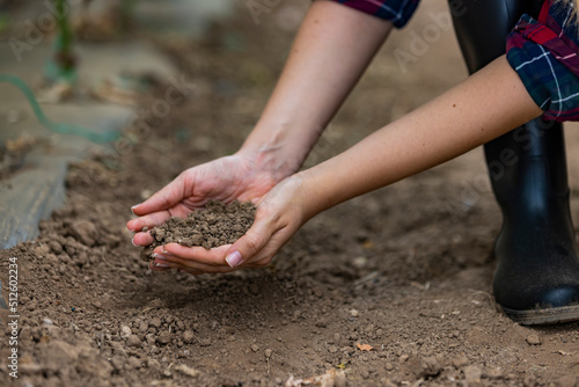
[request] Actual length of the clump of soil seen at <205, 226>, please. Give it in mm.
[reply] 105 mm.
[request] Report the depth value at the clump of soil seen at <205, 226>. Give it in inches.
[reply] 32.1 in.
